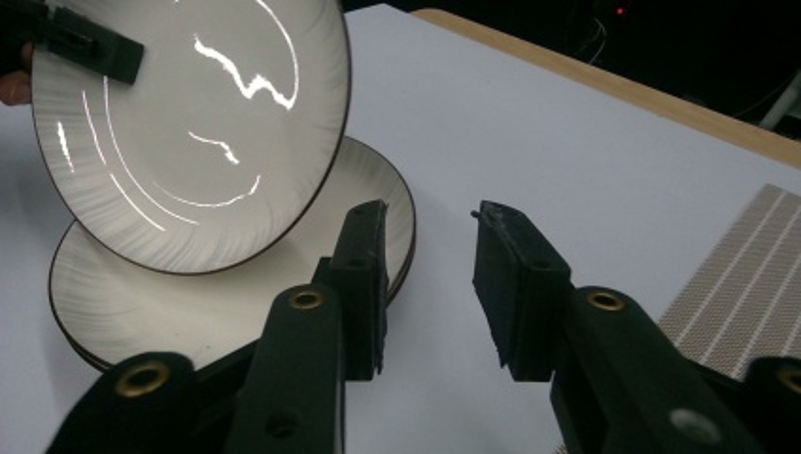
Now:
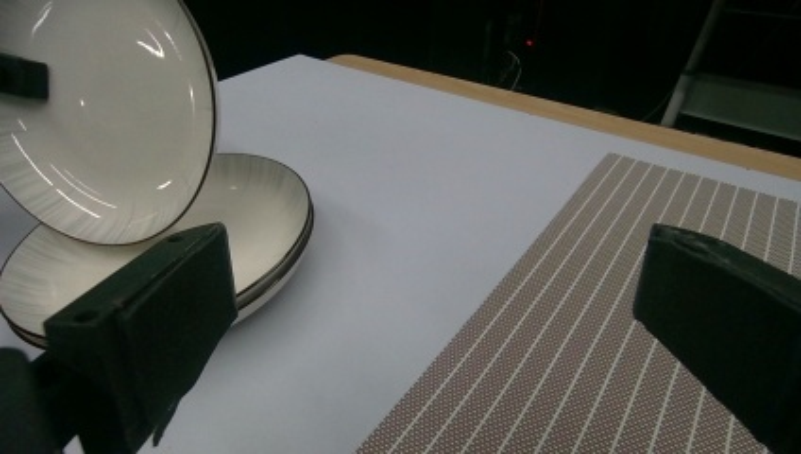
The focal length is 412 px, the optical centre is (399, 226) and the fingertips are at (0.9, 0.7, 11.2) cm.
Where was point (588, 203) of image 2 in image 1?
[746, 251]
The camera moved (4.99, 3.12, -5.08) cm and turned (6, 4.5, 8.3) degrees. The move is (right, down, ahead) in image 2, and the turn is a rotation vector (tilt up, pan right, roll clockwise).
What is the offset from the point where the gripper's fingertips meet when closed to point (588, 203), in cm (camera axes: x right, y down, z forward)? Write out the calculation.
Same point in image 1: (746, 251)
Lens distortion: small
With the camera's turn undone = (746, 251) rotated by (-6, -4.5, -8.3) degrees = (699, 246)
Parallax in x = 699 - 588 = 111 px
Pixels from centre = 699 - 399 = 300 px
Depth = (focal length * move right - pixels from centre * move ahead) / parallax = (412 * 4.99 - 300 * (-5.08)) / 111 = (2055.88 - (-1524)) / 111 = 3579.88 / 111 = 32.3 cm
Right of the camera = (x - centre x) * depth / focal length = (588 - 399) * 32.3 / 412 = 14.8 cm
Down from the camera = (y - centre y) * depth / focal length = (203 - 226) * 32.3 / 412 = -1.8 cm
From the fingertips = (right, down, depth) - fingertips = (14.8, -1.8, 32.3) - (0.9, 0.7, 11.2) = (13.9, -2.5, 21.1) cm
Would the fingertips close on that exact spot? no
